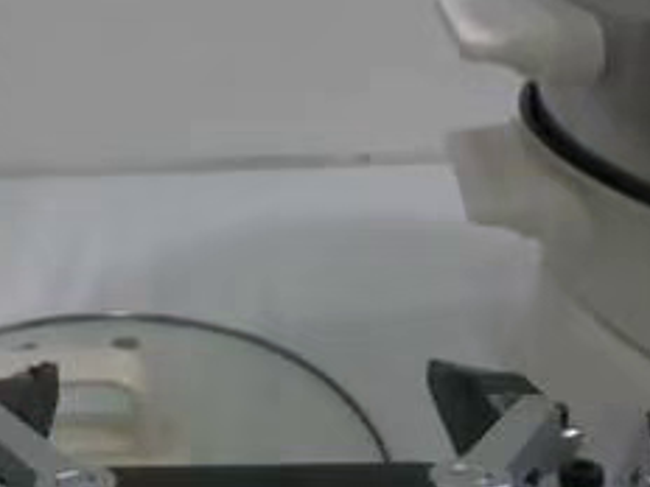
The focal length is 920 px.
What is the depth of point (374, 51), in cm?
68.8
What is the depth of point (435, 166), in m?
0.696
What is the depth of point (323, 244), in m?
0.591
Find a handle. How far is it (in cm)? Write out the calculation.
Position in the image: (516, 26)
Endpoints: (449, 29), (600, 29)
Span in the image = 600 - 449 = 151 px
True span ≈ 4.8 cm
Depth = focal length · true span / span in the image = 920 · 4.8 / 151 = 29.2 cm
